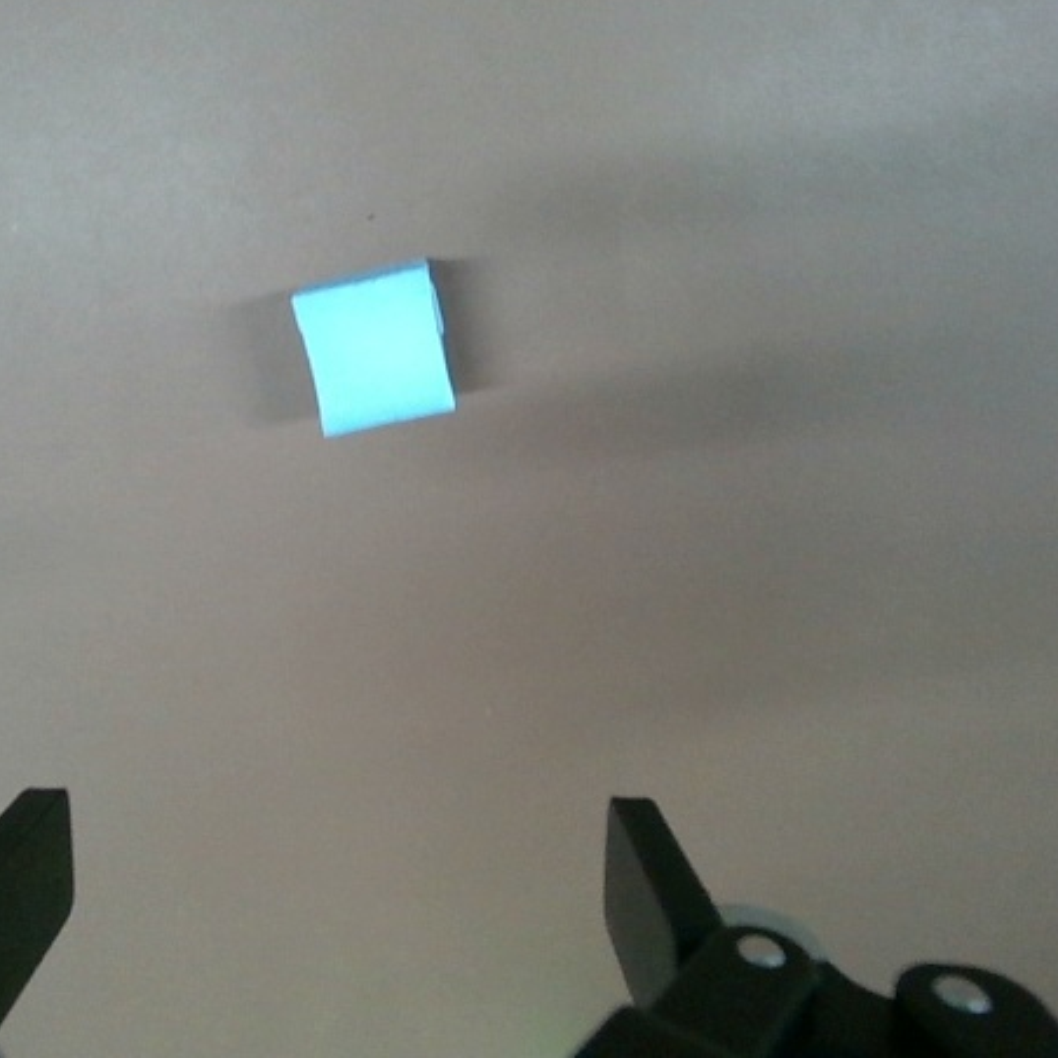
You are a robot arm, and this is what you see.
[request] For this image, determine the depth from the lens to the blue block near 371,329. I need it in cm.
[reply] 38.4 centimetres
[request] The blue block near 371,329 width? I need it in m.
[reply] 0.057 metres
